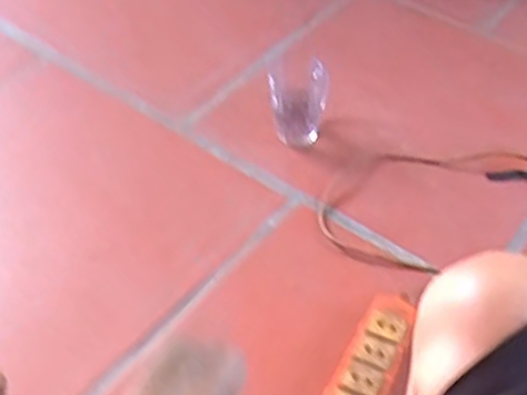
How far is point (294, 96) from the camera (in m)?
1.009
